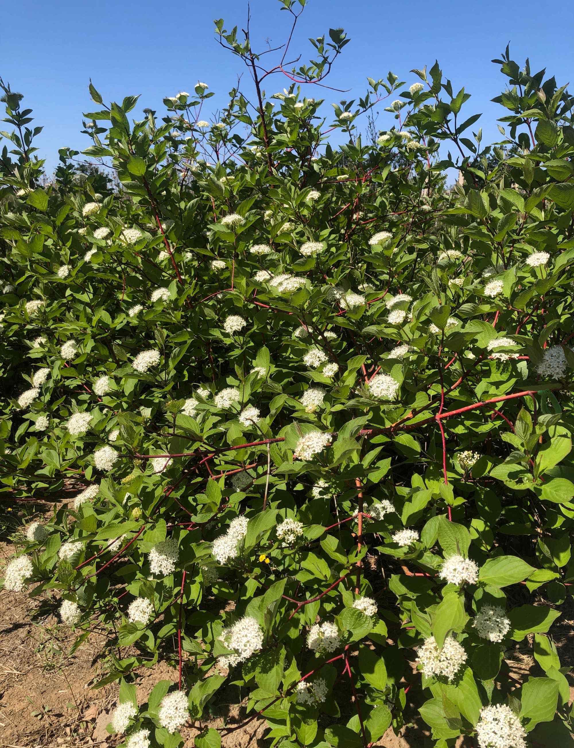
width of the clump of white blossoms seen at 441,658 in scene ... 5.2 cm
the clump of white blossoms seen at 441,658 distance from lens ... 56.9 cm
